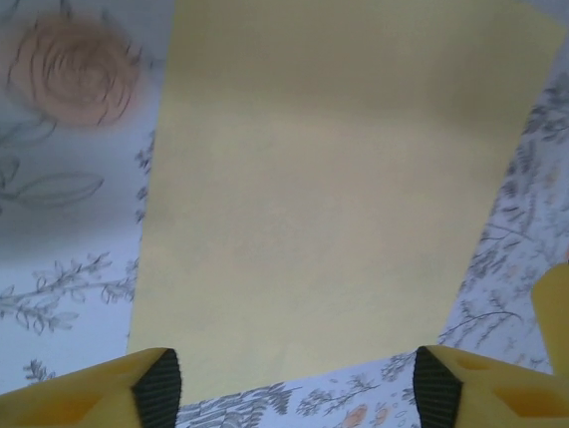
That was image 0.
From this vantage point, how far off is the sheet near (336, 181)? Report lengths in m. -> I'd say 0.155 m.
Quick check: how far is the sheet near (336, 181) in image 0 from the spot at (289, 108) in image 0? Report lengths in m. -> They're about 0.037 m apart.
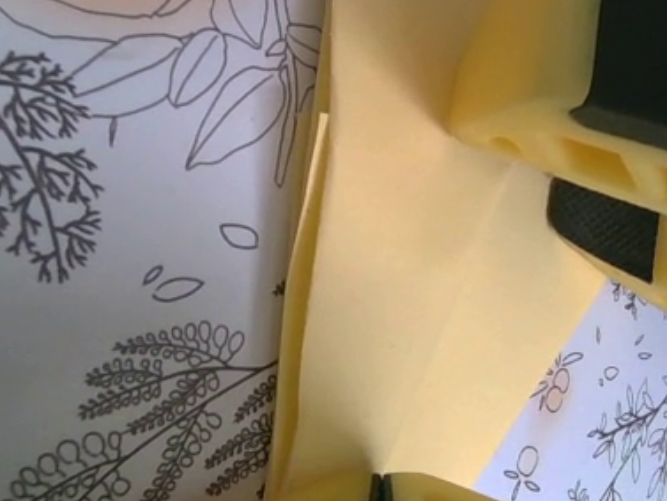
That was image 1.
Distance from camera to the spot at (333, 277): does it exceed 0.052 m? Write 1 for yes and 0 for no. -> 1
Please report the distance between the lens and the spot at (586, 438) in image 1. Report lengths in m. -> 0.134 m.
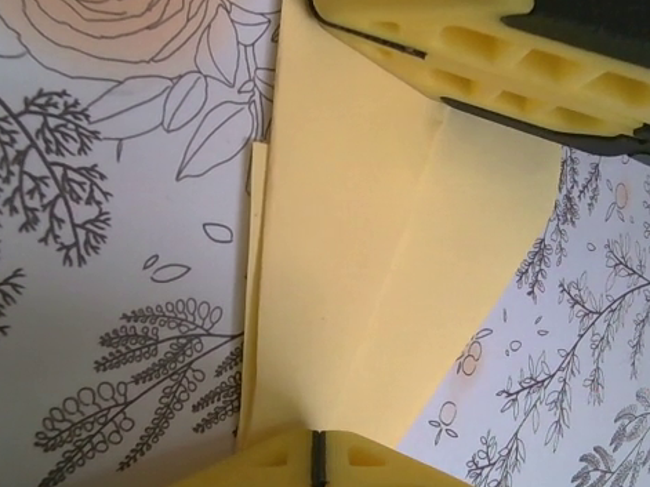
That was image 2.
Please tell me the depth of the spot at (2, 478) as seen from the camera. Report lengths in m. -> It's roughly 0.065 m from the lens.
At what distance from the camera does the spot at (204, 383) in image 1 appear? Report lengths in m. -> Approximately 0.084 m.
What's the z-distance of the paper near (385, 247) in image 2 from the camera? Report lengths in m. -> About 0.109 m from the camera.
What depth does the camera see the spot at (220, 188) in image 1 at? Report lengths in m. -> The camera is 0.085 m from the spot at (220, 188) in image 1.
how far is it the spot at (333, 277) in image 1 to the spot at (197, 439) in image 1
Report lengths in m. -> Around 0.027 m.
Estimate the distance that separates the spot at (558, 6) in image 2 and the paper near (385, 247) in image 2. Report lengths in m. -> I get 0.054 m.
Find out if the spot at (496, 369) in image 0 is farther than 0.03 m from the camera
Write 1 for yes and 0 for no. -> 1
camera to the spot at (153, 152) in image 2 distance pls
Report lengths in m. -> Its depth is about 0.079 m.
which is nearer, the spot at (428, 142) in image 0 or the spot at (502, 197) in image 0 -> the spot at (428, 142) in image 0
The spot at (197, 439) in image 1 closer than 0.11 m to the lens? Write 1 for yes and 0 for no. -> 1
